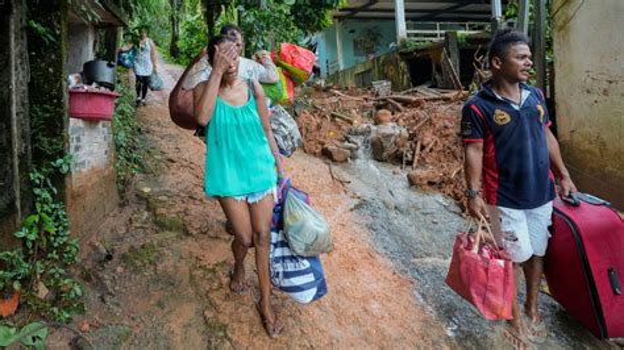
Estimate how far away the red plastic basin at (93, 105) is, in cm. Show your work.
Opposite edges: (68, 103), (114, 106)
Physical size: about 34.9 cm
Size in the image = sqrt((114 - 68)^2 + (106 - 103)^2) = 46 px
Focal length: about 440 px
Distance = focal length * physical size / size in the image = 440 * 34.9 / 46 = 333.8 cm
